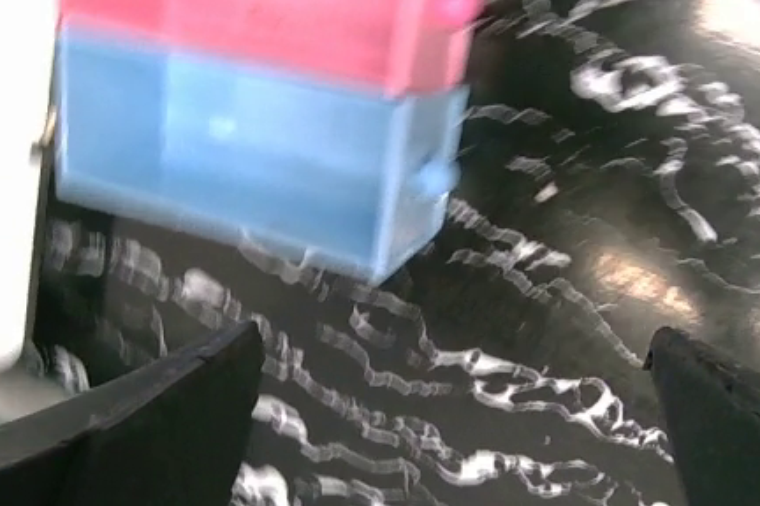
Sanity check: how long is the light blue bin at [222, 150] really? 7.1 inches.
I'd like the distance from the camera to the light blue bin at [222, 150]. 14.4 inches.
